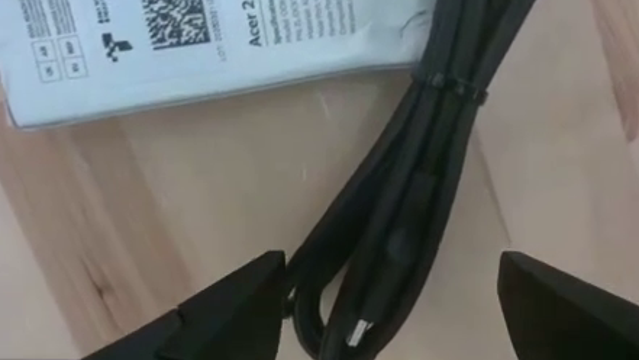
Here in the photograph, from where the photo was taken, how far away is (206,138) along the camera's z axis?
0.136m

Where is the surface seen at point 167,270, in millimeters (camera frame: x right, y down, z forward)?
(-44, 27, 140)

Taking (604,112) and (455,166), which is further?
(604,112)

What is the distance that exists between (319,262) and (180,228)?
44 mm

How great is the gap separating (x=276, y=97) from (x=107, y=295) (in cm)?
7.6

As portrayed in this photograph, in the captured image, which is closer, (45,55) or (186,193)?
(45,55)

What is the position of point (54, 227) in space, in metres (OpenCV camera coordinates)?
(-0.075, 0.013, 0.138)

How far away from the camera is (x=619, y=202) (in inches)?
5.44

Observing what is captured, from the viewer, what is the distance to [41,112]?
0.358 ft

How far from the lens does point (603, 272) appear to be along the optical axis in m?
0.141

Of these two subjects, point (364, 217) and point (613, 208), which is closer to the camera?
point (364, 217)

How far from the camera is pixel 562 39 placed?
133 millimetres

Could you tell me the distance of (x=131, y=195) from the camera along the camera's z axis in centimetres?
13.7

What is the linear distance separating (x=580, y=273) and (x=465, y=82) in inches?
3.10

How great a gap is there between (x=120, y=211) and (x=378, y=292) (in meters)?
0.077

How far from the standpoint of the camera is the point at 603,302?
74 millimetres

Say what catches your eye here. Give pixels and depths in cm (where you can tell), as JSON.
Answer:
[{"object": "square code", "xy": [174, 10], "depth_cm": 10.7}, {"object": "coiled black cable", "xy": [420, 154]}]

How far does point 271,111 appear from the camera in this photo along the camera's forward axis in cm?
13.5
